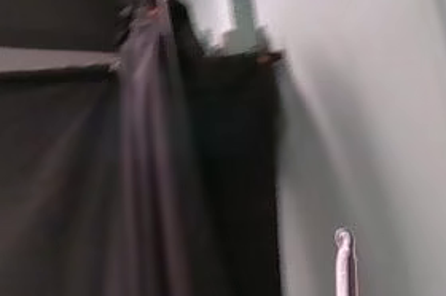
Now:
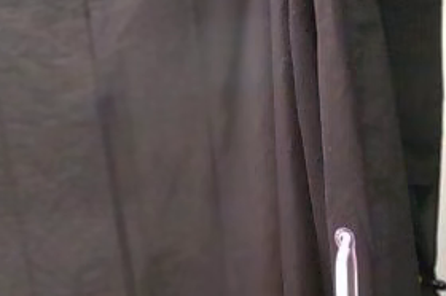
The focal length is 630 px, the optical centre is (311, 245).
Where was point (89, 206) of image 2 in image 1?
out of view
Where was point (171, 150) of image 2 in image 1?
out of view
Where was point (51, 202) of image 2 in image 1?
out of view
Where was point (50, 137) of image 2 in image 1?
out of view
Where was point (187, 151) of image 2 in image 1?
out of view
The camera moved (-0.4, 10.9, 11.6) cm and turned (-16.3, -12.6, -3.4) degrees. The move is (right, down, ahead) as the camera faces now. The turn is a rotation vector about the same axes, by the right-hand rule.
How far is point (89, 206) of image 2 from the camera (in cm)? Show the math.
Match in image 1: out of view, so can't triangulate
Depth ~ 115.8 cm
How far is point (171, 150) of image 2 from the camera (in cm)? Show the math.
Match in image 1: out of view, so can't triangulate
Depth ~ 115.8 cm
